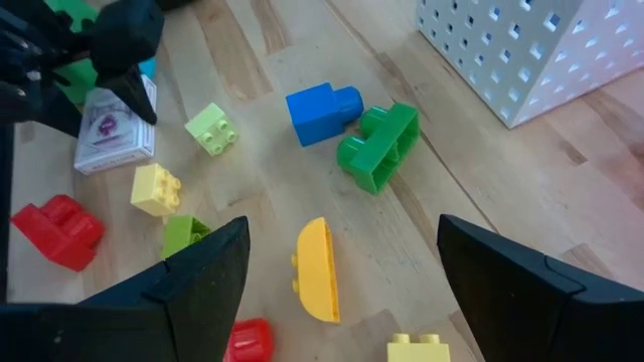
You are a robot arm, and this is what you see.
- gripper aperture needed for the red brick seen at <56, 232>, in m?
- 0.061 m
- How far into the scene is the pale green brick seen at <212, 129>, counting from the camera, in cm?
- 27.1 cm
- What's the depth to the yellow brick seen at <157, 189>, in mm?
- 253 mm
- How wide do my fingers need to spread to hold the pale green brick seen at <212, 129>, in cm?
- 3.2 cm
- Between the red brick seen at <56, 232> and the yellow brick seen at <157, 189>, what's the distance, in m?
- 0.082 m
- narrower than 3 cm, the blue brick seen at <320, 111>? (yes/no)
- no
